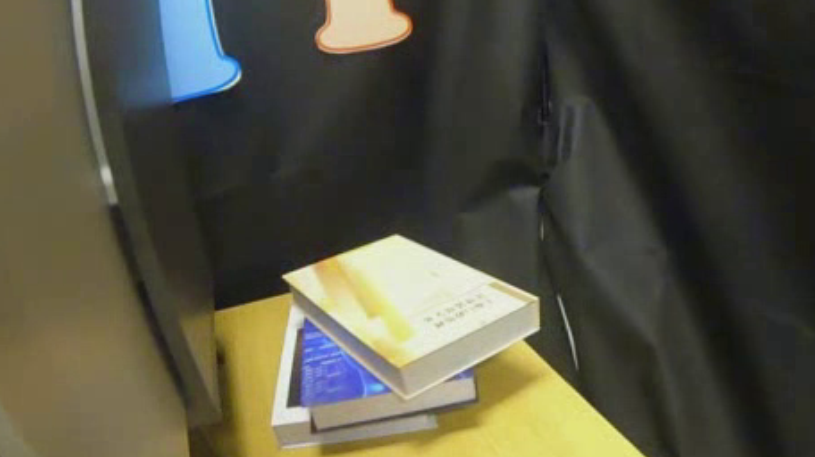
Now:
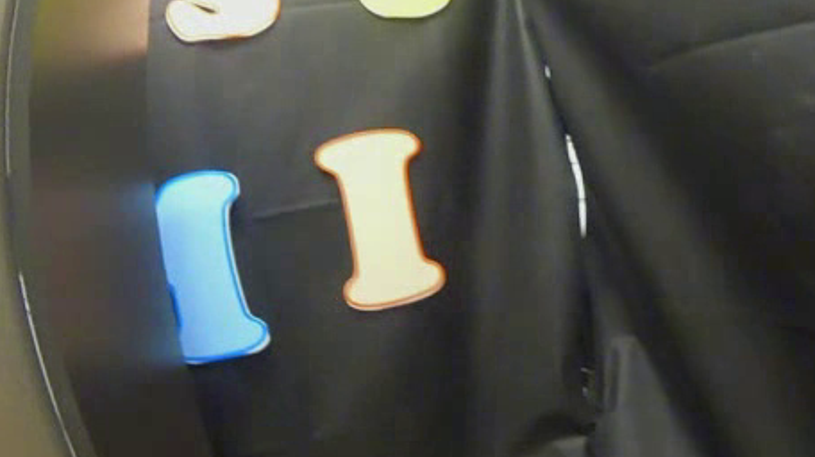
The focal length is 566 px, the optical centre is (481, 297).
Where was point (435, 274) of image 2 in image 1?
[403, 24]
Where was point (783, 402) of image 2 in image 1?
[731, 149]
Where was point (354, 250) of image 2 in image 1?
[328, 1]
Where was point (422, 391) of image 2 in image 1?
[384, 142]
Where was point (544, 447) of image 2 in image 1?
[499, 196]
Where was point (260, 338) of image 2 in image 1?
[231, 76]
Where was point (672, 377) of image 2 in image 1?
[624, 136]
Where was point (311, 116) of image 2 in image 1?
out of view
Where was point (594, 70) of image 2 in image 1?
out of view
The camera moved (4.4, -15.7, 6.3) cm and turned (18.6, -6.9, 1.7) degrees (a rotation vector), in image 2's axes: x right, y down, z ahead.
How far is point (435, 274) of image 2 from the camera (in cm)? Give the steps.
Match in image 1: (403, 24)
Lens distortion: too large to triangulate
Depth ≈ 89.5 cm
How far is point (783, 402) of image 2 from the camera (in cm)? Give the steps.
Match in image 1: (731, 149)
Lens distortion: too large to triangulate
Depth ≈ 60.4 cm
